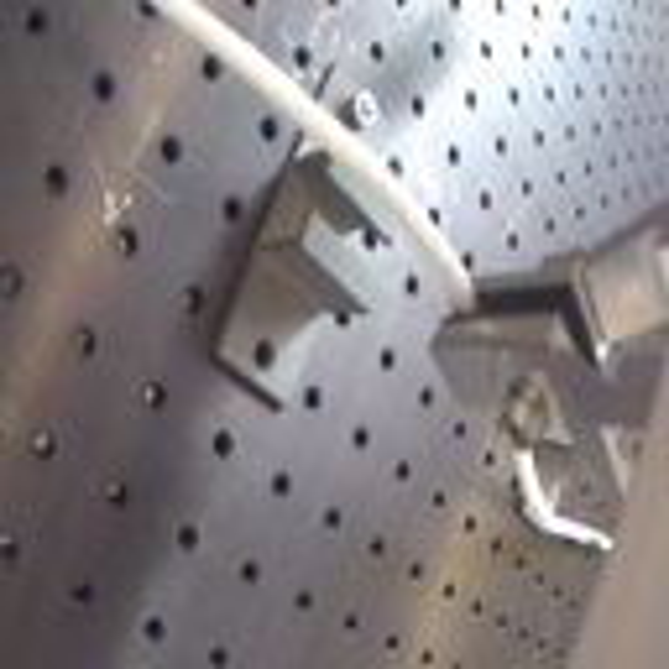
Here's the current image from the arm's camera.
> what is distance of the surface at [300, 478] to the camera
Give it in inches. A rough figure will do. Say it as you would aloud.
Seven inches.
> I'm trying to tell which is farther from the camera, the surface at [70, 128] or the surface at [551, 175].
The surface at [551, 175].
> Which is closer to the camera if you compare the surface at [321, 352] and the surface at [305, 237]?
The surface at [305, 237].
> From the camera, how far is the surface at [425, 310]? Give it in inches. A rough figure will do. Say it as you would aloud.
Nine inches.
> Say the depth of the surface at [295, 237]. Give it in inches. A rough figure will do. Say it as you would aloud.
Six inches.
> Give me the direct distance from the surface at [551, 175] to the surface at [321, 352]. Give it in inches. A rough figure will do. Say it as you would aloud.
Six inches.
